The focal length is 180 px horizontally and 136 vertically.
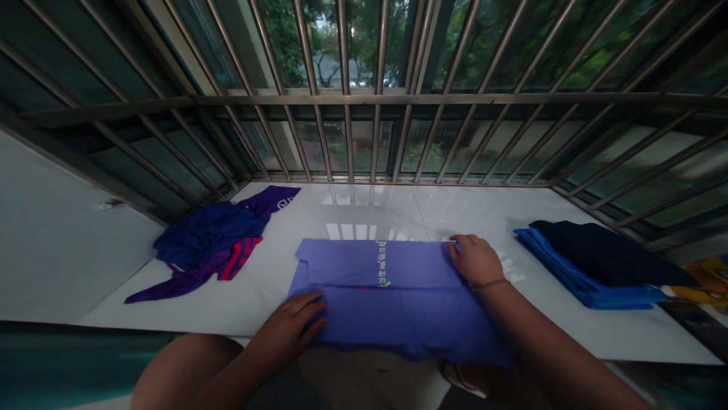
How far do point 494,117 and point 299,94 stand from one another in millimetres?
637

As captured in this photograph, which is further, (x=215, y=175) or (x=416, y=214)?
(x=416, y=214)

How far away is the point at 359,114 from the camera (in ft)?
1.955

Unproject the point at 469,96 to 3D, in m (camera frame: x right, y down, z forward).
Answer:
(0.329, -0.405, 0.524)

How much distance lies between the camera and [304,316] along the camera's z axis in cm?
33.3

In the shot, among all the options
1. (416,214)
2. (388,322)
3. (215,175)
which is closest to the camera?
(388,322)

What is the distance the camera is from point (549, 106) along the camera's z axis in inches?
21.17

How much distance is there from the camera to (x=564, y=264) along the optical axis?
43.8cm

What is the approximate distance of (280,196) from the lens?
2.476 feet

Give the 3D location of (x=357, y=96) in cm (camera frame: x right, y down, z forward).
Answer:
(-0.4, -41.5, 53.7)

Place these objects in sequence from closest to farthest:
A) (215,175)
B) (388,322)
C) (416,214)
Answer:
1. (388,322)
2. (215,175)
3. (416,214)

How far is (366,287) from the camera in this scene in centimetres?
43.6

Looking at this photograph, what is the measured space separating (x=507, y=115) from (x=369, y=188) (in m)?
0.634

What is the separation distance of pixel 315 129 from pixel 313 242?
297.6 centimetres

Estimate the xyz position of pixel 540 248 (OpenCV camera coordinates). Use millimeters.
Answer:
(499, 180, 483)

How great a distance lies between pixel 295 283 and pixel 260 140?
0.959 metres

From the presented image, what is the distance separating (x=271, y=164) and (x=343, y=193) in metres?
0.499

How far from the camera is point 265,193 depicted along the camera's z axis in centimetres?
77.1

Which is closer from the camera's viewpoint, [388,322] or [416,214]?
[388,322]

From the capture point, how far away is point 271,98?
542mm

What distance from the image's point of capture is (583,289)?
0.402 metres

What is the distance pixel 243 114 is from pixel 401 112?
0.577 meters
